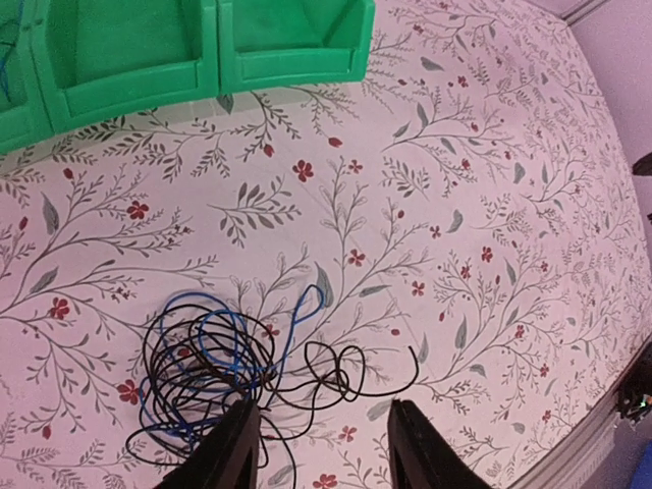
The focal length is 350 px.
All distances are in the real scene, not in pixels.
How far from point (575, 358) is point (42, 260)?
57.3 cm

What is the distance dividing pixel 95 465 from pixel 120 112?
25.0 cm

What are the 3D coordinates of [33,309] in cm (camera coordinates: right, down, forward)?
(-20.2, 4.8, 18.1)

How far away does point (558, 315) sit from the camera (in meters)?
0.35

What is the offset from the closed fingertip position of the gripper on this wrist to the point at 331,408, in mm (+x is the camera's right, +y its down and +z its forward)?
(7, 76, 150)

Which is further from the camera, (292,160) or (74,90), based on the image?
(292,160)

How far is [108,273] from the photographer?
0.675ft

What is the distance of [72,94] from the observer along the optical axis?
170 millimetres

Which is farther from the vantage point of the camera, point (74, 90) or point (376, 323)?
point (376, 323)

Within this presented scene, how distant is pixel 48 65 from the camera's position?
14.7 cm

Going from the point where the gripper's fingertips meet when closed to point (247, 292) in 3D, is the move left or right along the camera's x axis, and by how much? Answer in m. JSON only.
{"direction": "left", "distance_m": 0.053}

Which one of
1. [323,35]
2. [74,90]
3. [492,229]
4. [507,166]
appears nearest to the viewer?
[74,90]

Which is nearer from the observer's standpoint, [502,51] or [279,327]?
[279,327]

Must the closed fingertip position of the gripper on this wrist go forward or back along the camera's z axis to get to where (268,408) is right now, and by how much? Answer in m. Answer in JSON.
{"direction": "forward", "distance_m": 0.134}

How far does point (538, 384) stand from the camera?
1.065ft

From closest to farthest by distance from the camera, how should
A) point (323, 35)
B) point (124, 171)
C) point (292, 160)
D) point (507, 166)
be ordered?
1. point (124, 171)
2. point (292, 160)
3. point (323, 35)
4. point (507, 166)

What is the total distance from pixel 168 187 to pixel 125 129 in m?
0.06

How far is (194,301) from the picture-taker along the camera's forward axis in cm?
22.4

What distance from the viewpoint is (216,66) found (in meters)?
0.21

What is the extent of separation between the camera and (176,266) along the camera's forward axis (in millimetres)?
223

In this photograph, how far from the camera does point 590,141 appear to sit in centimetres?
45.8

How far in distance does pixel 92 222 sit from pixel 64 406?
0.438 ft

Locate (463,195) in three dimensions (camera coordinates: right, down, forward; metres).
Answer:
(0.137, -0.044, 0.320)

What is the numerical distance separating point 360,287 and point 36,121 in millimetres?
265

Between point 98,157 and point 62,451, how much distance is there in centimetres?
21.9

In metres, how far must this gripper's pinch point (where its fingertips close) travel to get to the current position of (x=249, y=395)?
0.15

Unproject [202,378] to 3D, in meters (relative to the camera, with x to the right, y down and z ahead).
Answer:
(-0.082, 0.095, 0.216)
